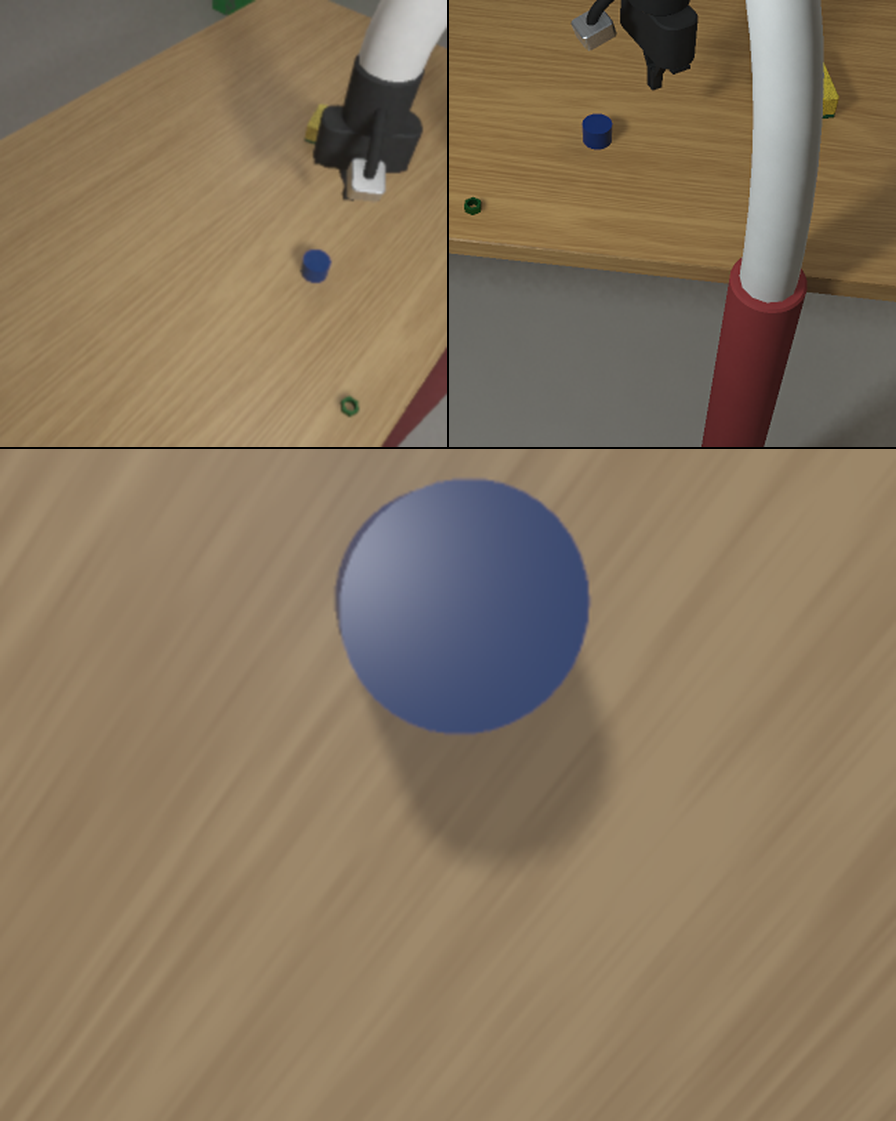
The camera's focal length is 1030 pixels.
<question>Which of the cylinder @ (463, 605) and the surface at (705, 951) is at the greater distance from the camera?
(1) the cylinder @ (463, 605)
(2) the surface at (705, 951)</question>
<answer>2</answer>
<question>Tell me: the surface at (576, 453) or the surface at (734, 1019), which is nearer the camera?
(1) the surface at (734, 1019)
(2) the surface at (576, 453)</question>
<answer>2</answer>
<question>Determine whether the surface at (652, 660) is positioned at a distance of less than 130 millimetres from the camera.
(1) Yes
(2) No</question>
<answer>2</answer>
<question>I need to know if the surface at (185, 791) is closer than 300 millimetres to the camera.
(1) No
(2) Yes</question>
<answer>2</answer>
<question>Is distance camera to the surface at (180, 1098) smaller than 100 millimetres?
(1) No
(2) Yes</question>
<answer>1</answer>
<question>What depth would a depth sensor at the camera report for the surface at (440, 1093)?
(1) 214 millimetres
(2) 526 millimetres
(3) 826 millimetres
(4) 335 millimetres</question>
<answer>1</answer>
